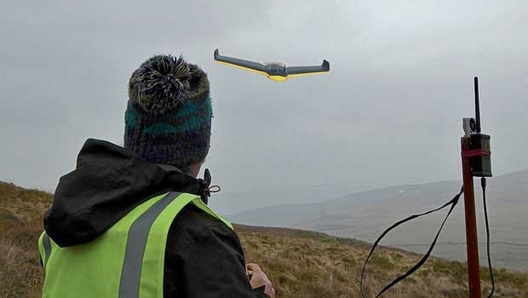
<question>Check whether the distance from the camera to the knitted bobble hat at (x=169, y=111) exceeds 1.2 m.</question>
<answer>yes</answer>
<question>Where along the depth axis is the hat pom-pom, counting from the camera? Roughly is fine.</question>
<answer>about 2.0 m</answer>
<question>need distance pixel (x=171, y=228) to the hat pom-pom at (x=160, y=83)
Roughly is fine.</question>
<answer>about 0.4 m</answer>
